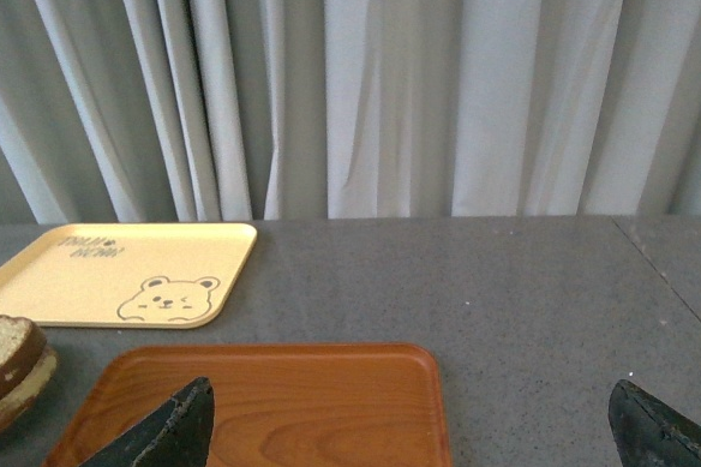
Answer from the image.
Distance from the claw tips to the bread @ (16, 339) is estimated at 39.9 cm.
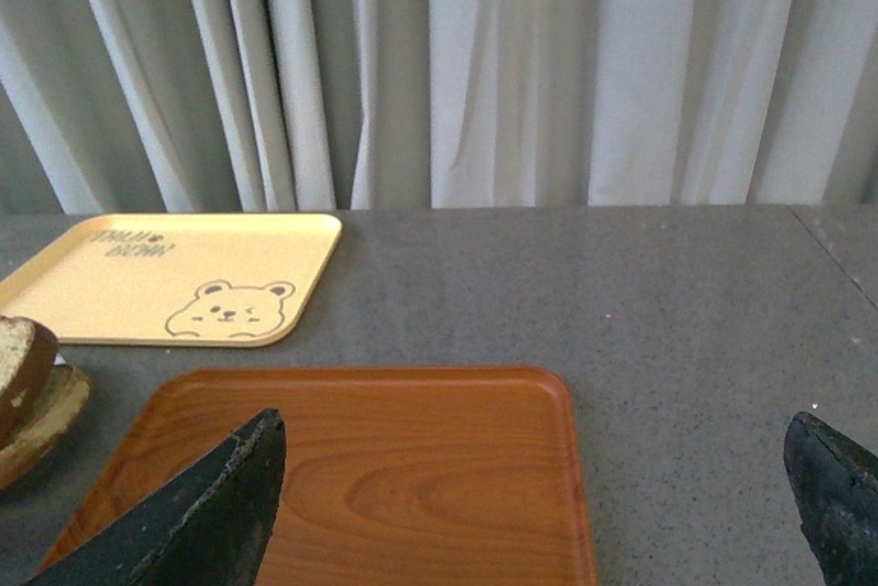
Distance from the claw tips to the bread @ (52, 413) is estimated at 38.7 cm.
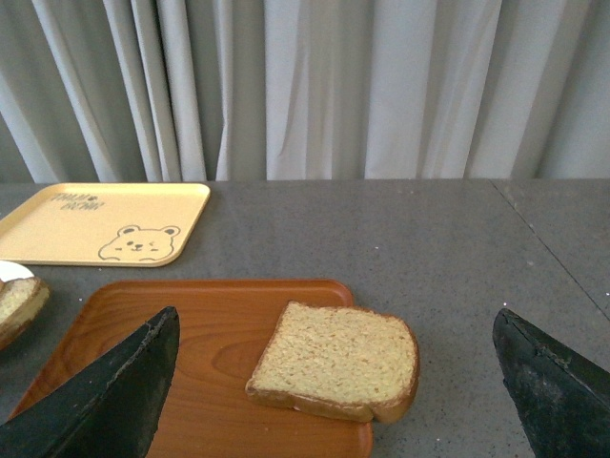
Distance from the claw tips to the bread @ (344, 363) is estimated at 26.5 cm.
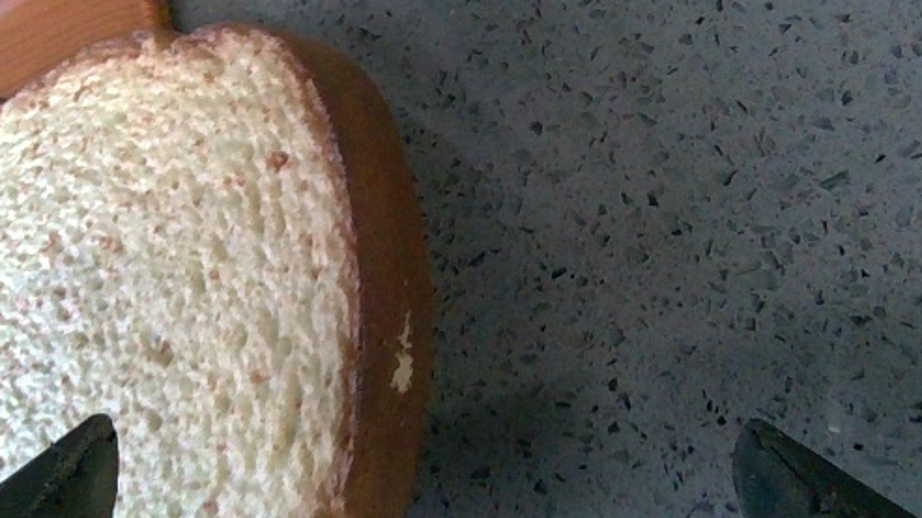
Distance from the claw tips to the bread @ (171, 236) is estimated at 6.2 cm.
